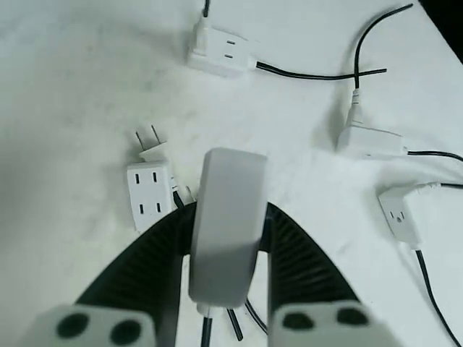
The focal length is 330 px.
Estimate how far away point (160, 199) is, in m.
0.227
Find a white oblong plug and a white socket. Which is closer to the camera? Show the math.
White oblong plug: at (228, 245), depth ≈ 11.4 cm
White socket: at (221, 53), depth ≈ 25.4 cm
Comparison: 11.4 < 25.4
Closer: white oblong plug
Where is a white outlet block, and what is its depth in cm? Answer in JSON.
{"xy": [151, 191], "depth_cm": 22.6}
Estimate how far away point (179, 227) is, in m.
0.117
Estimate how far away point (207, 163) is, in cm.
11.5
